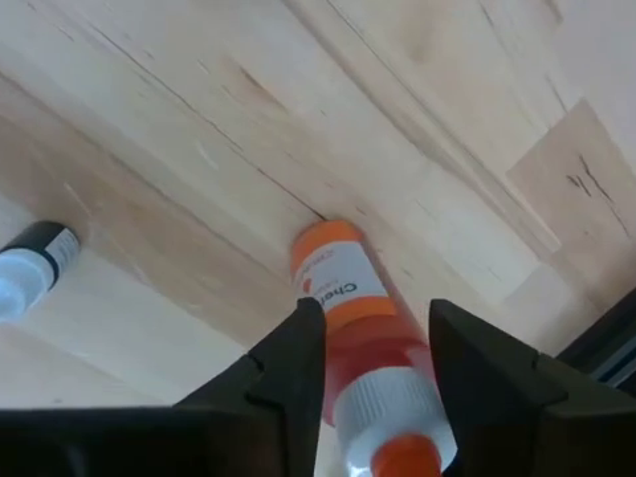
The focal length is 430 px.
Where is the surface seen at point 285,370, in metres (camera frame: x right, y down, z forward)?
(-0.005, 0.021, 0.069)

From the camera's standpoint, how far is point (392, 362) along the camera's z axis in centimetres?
9.9

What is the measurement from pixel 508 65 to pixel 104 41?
14.3 cm

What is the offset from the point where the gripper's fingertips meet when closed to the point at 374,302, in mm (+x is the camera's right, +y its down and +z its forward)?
(0, -1, 11)

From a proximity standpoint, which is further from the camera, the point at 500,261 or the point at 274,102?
the point at 500,261

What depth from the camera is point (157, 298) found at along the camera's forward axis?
0.578ft

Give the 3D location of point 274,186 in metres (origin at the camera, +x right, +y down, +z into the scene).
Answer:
(-0.016, -0.020, 0.166)

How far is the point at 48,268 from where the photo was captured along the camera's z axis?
0.446 ft

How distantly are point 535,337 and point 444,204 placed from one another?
9.8cm

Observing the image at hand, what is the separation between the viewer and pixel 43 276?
133 millimetres

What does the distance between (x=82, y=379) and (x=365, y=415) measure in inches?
5.80

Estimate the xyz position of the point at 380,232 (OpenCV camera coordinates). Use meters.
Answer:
(0.027, -0.003, 0.181)

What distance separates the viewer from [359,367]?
10.0cm

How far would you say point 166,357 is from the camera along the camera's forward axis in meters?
0.19

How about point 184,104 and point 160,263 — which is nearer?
point 184,104

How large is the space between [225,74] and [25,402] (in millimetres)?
161

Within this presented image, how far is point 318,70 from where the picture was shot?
0.15 m

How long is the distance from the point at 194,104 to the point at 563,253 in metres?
0.18

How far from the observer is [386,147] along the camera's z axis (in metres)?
0.17

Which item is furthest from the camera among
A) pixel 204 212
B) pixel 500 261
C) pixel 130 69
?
pixel 500 261

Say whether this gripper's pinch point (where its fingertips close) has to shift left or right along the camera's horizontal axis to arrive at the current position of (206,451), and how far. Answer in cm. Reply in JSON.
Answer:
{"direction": "left", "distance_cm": 2.5}

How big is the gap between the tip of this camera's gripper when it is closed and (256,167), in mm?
80

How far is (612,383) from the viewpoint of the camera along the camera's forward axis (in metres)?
0.22

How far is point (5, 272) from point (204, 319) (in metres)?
0.07

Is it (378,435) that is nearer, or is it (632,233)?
(378,435)

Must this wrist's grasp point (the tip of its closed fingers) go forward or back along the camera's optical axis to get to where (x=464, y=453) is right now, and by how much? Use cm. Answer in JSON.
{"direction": "back", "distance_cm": 2.6}

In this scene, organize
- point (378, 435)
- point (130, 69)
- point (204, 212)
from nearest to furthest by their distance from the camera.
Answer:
point (378, 435) → point (130, 69) → point (204, 212)
